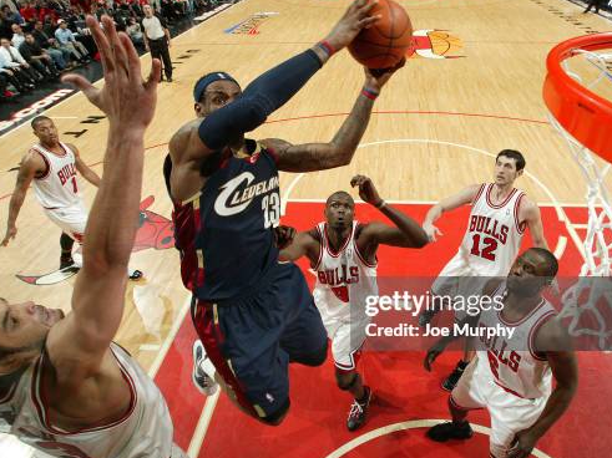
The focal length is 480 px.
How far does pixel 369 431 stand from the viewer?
3417mm

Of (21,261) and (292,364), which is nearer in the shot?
(292,364)

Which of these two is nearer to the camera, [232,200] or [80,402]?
[80,402]

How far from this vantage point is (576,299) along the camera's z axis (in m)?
4.20

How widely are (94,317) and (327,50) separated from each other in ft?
4.46

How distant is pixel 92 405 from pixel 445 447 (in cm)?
255

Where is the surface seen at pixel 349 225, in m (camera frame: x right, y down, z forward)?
(0.29, -0.02, 3.31)

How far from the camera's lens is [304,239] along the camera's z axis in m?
3.44

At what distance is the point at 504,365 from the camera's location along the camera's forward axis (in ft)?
8.75

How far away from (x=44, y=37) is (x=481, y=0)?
55.2ft

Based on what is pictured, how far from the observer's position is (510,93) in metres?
10.2

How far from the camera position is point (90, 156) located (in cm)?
791

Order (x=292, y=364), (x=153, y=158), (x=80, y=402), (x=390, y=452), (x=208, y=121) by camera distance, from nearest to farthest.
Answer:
(x=80, y=402)
(x=208, y=121)
(x=390, y=452)
(x=292, y=364)
(x=153, y=158)

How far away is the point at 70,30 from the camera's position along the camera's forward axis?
524 inches

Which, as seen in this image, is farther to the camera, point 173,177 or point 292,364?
point 292,364

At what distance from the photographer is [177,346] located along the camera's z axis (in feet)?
13.8

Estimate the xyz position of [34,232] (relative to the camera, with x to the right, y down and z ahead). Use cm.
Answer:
(-346, 4, 599)

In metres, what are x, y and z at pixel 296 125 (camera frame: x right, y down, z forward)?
(-0.19, -1.91, 8.83)

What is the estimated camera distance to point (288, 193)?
6587 mm

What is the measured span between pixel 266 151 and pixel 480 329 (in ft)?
5.43

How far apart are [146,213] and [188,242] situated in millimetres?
3945

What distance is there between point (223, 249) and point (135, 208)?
1.33 meters

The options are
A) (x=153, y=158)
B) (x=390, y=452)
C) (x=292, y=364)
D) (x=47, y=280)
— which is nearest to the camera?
(x=390, y=452)
